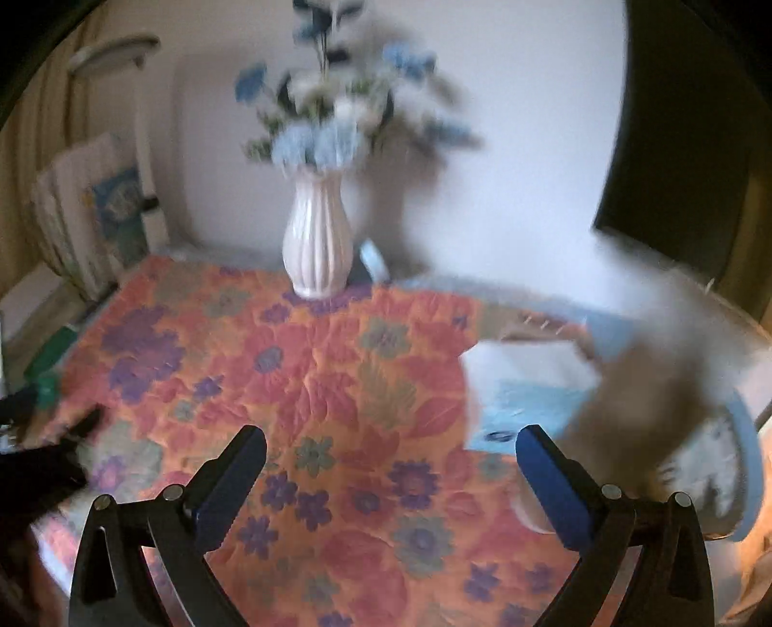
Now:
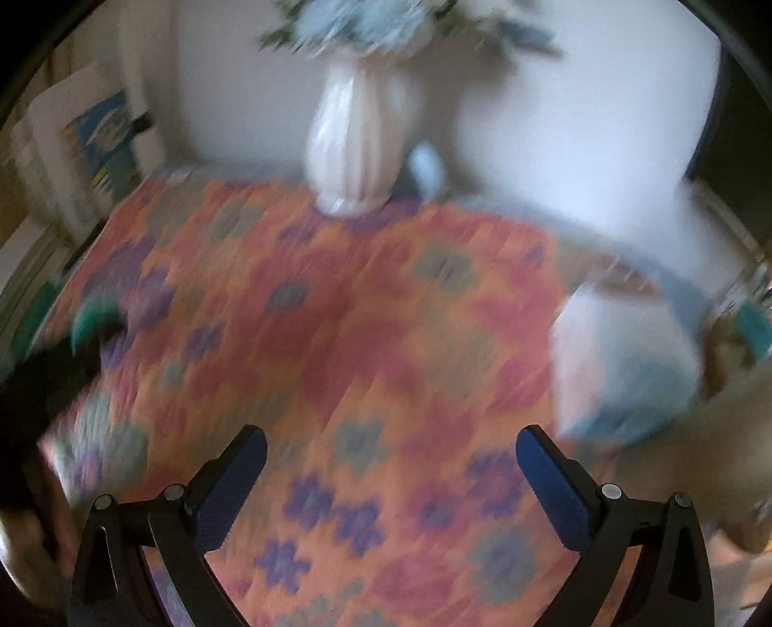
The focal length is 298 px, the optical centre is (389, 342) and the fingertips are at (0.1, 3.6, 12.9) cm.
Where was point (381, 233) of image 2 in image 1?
[339, 311]
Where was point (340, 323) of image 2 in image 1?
[306, 377]
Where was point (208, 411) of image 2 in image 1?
[211, 436]
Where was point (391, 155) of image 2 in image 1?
[345, 252]
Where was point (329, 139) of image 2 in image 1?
[298, 242]
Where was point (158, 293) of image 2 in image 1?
[170, 352]
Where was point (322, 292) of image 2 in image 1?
[294, 355]
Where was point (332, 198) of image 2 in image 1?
[301, 288]
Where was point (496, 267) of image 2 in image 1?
[426, 332]
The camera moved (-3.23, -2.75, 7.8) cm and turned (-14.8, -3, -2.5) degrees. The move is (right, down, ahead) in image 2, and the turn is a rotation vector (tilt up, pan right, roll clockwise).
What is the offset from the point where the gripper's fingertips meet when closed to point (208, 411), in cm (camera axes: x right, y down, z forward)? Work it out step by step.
In image 1: (211, 436)
Lens distortion: too large to triangulate
Depth ≈ 15.3 cm
Right of the camera ≈ -11.0 cm
Down from the camera ≈ 4.2 cm
From the fingertips = (right, down, depth) − fingertips = (-11.0, 4.2, 15.3) − (0.1, 3.6, 12.9) = (-11.1, 0.6, 2.4) cm
Is that point where the fingertips would close? no
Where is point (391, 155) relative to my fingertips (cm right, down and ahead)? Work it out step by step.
In image 1: (345, 252)
Lens distortion: too large to triangulate
Depth ≈ 22.5 cm
Right of the camera ≈ 0.2 cm
Down from the camera ≈ -16.5 cm
From the fingertips = (right, down, depth) − fingertips = (0.2, -16.5, 22.5) − (0.1, 3.6, 12.9) = (0.1, -20.1, 9.6) cm
Is that point where the fingertips would close? no
